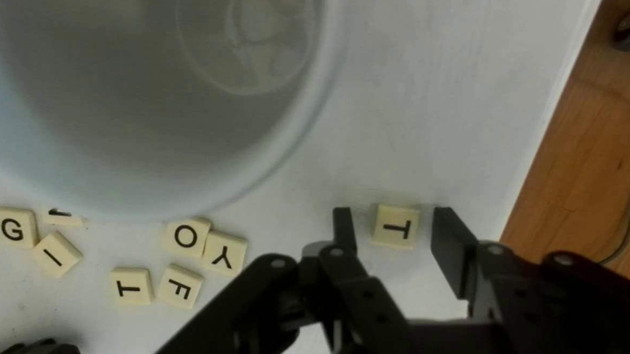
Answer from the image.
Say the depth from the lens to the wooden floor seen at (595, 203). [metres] 0.772 metres.
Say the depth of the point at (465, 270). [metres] 0.134 metres.
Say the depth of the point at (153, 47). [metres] 0.146 metres.
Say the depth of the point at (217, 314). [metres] 0.096 metres.
